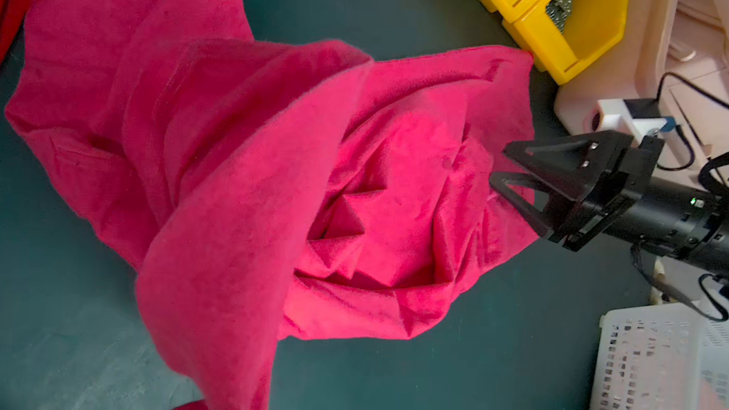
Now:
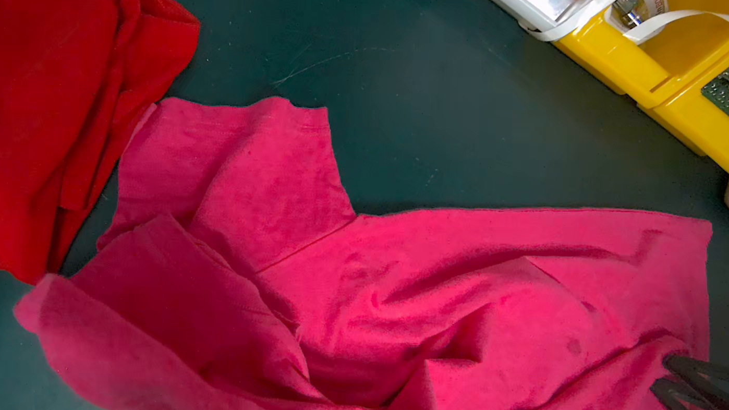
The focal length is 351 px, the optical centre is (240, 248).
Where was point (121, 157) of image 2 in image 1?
[30, 10]
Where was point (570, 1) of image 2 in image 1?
out of view
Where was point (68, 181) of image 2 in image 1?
out of view
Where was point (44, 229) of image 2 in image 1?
out of view
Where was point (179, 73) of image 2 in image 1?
out of view
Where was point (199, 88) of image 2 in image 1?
out of view
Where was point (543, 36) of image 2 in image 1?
out of view
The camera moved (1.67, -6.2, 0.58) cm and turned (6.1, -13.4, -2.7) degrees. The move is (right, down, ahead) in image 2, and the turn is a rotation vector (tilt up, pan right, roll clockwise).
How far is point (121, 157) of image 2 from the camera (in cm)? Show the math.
In image 1: (30, 10)
Lens distortion: small, but non-square pixels can throw off triangulation
Depth: about 27.1 cm
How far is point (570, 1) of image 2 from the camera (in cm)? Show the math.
In image 1: out of view, so can't triangulate
Depth: about 31.8 cm
